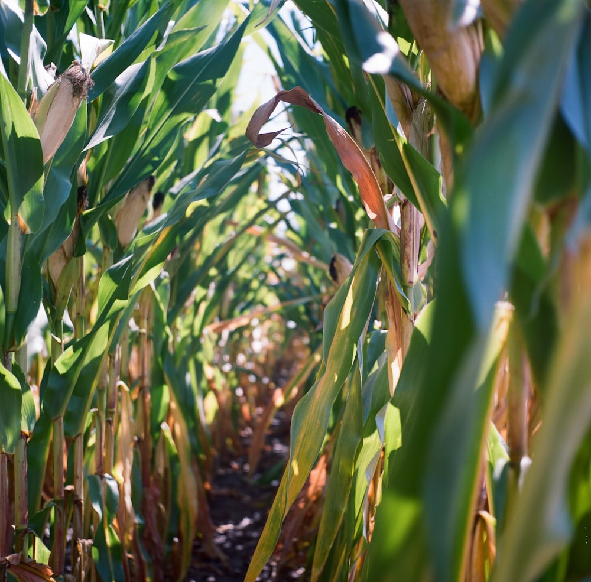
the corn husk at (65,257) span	0.26 m.
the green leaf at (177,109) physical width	0.08 m.
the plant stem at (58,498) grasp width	0.02 m.
